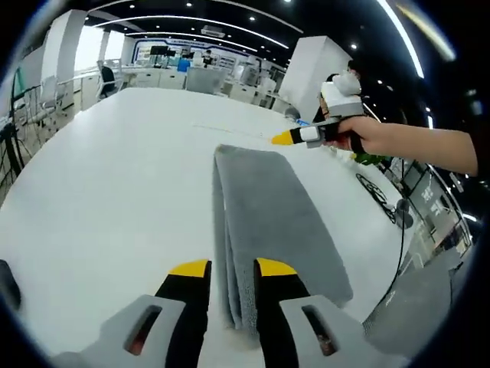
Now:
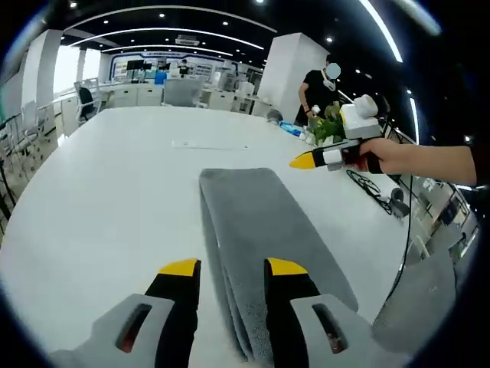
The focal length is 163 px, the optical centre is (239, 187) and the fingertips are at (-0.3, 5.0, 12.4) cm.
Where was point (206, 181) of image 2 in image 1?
[220, 155]
